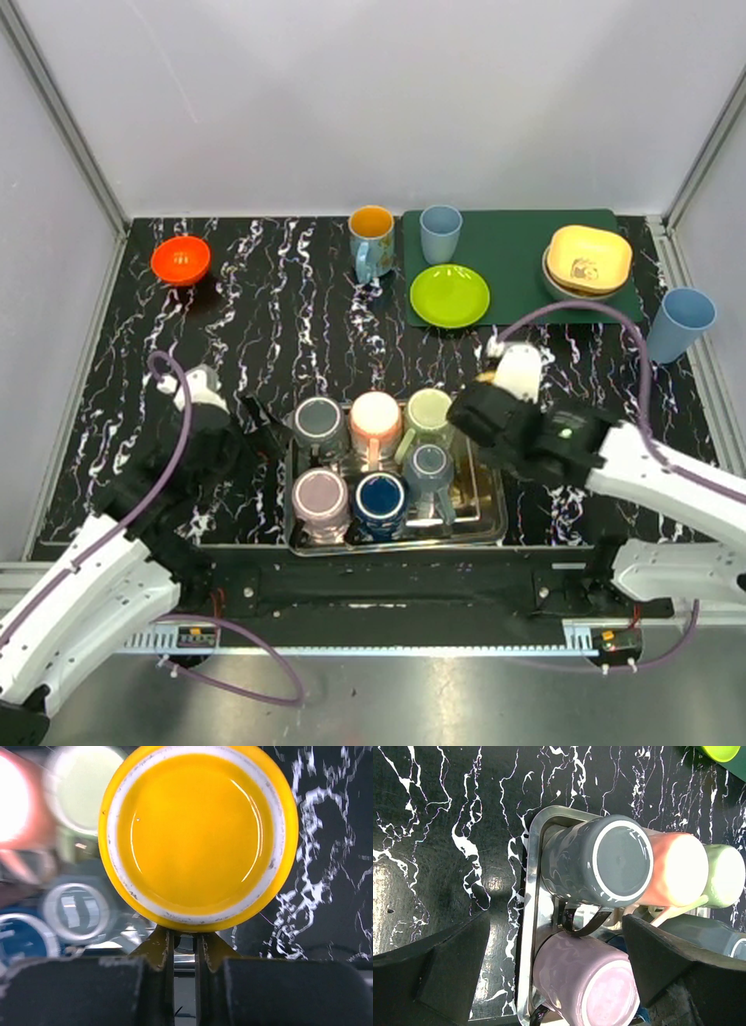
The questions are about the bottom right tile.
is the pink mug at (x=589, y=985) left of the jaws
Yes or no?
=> no
